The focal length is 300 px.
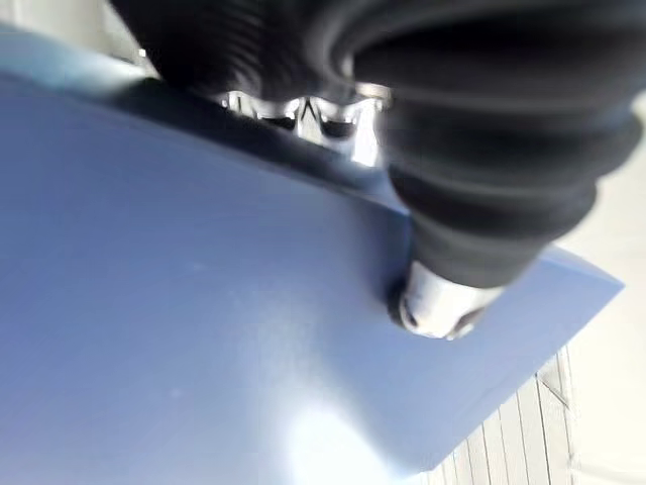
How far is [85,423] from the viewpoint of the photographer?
0.098 metres

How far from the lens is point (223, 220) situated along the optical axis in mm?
74

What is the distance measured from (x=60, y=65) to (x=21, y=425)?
0.335 ft

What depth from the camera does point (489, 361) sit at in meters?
0.158

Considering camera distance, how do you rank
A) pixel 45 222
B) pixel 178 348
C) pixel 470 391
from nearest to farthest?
pixel 45 222, pixel 178 348, pixel 470 391

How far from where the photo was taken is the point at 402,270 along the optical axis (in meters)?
0.100

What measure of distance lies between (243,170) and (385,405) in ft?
0.422

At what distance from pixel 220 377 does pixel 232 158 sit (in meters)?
0.075

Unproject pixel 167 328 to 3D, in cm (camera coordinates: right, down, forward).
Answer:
(-4.6, 2.2, 8.6)

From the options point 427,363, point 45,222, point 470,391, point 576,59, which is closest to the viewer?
point 576,59

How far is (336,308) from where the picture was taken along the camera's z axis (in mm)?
100

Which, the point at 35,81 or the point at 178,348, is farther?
the point at 178,348

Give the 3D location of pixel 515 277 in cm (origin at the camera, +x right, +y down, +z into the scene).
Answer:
(5.0, 0.7, 8.3)

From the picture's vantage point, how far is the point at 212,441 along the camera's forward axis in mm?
122

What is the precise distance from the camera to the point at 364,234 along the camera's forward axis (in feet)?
0.290

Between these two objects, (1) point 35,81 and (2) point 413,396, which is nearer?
(1) point 35,81

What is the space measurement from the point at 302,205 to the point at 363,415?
11.6cm

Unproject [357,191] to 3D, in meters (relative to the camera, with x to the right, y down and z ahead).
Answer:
(0.007, -0.016, 0.081)

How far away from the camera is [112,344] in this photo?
83 mm

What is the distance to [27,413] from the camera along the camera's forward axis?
88mm

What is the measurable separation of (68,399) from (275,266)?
7.4 centimetres

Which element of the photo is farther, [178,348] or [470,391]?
[470,391]

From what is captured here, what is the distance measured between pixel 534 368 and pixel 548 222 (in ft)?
0.553
